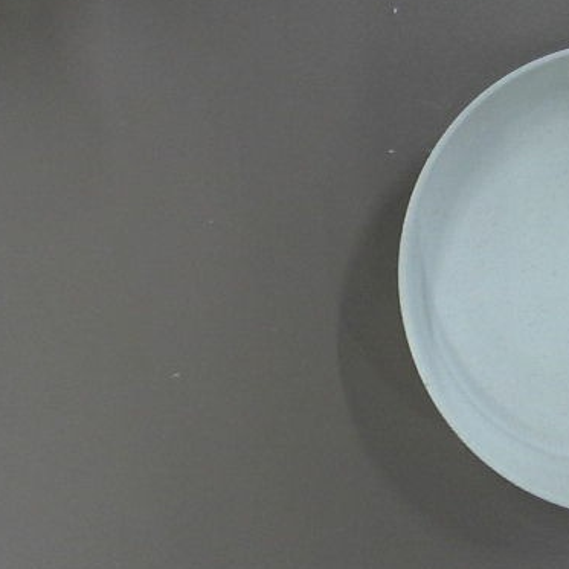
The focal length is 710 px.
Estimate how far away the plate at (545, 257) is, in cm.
30.3
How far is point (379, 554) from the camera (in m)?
0.320
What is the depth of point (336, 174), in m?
0.326
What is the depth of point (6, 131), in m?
0.323
